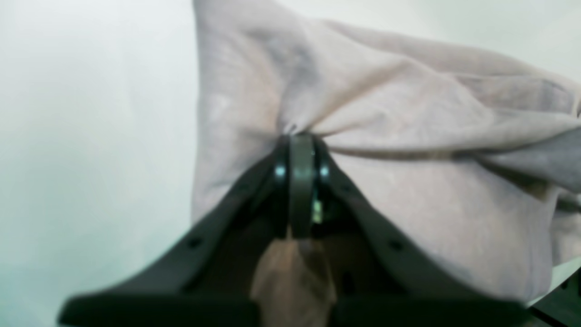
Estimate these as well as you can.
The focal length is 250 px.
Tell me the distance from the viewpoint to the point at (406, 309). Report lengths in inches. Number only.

1.6

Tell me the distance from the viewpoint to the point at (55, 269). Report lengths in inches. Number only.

4.1

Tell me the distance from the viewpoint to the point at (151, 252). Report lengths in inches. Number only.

4.7

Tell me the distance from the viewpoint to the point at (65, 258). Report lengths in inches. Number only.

4.1

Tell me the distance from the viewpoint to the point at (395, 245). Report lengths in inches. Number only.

2.6

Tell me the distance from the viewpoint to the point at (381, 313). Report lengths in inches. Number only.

1.6

